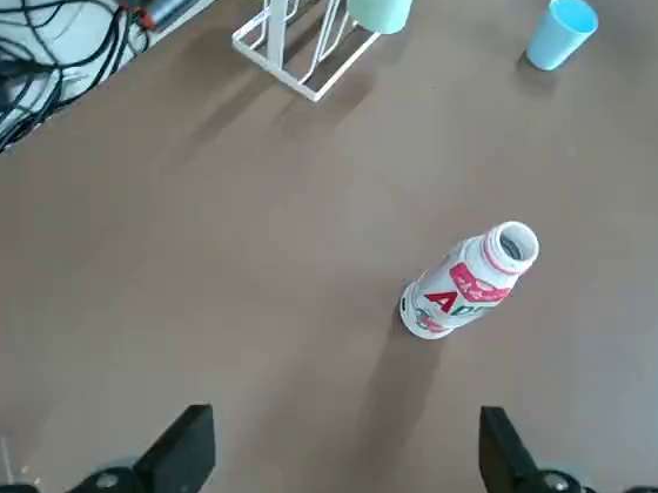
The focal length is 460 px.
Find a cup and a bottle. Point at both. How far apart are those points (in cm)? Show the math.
Cup: pixel (561, 29), depth ≈ 64.3 cm
Bottle: pixel (468, 284), depth ≈ 37.2 cm
Difference in the image plane ≈ 39.9 cm
Depth difference = 64.3 - 37.2 = 27.1 cm
Distance = √(difference in the image plane² + depth difference²) = √(39.9² + 27.1²) = 48.2 cm
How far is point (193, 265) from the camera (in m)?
0.47
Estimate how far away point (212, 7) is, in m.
0.60
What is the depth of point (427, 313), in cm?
44.8
